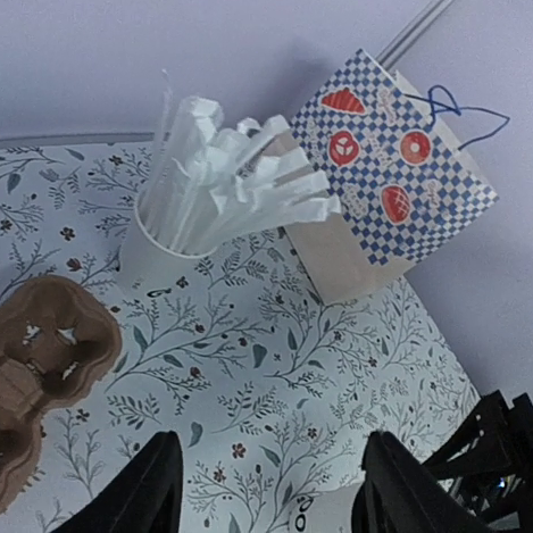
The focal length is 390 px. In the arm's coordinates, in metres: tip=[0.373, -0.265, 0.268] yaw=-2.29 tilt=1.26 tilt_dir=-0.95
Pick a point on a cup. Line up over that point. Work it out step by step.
Cup: at (151, 266)
Where the gripper would land: (90, 493)
Gap right in the picture ≈ -0.004 m
Gap up in the picture ≈ 0.194 m
Picture right, in the arm's axes = (cos(yaw), sin(yaw)) = (cos(-2.29), sin(-2.29)) = (-0.659, -0.752)
Picture up, in the arm's axes = (-sin(yaw), cos(yaw)) = (0.752, -0.659)
Move = gap right × picture right + gap up × picture up = -0.004 × (-0.659, -0.752) + 0.194 × (0.752, -0.659) = (0.149, -0.125) m
Target = tip + move = (0.373, -0.265) + (0.149, -0.125) = (0.522, -0.390) m
Length of the move = √(0.149² + (-0.125)²) = 0.194 m
Lined up already (within 0.02 m)? 0.194 ≥ 0.02, so no
